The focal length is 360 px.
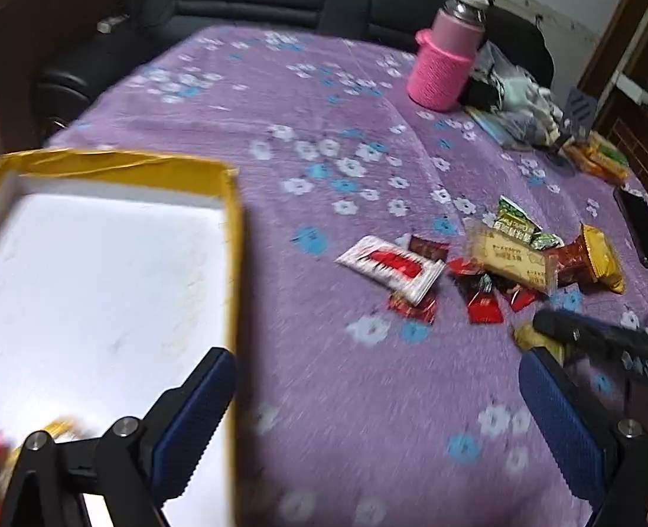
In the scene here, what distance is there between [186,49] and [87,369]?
1.662 feet

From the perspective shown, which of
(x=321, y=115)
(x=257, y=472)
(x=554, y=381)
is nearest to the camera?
(x=554, y=381)

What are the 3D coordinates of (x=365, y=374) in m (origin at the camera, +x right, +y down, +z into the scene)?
(0.025, 0.070, 0.219)

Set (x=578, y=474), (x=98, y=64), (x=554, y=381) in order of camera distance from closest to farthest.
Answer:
1. (x=578, y=474)
2. (x=554, y=381)
3. (x=98, y=64)

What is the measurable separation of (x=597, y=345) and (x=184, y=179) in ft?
1.007

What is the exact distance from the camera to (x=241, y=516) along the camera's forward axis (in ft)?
0.495

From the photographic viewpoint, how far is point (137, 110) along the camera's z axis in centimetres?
33.9

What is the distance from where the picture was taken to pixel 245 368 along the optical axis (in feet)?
0.683

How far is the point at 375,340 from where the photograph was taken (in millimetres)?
236

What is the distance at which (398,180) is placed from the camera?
0.348 m

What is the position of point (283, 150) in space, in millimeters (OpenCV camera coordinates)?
(-40, -105, 331)

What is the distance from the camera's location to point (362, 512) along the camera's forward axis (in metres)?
0.163

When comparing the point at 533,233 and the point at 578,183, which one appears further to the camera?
the point at 578,183

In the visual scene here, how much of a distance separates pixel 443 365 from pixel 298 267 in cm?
12.3

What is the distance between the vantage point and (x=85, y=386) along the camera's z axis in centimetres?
17.3

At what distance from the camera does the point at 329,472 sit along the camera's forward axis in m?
0.176

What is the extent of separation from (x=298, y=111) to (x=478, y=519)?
43.1cm

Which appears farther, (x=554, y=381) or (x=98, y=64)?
(x=98, y=64)

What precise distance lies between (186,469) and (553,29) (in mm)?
2011

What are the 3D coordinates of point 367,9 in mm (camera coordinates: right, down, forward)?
(133, -969, 1135)

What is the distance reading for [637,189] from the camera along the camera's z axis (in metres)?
0.460

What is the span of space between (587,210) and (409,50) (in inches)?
45.54

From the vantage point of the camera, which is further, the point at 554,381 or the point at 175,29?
the point at 175,29
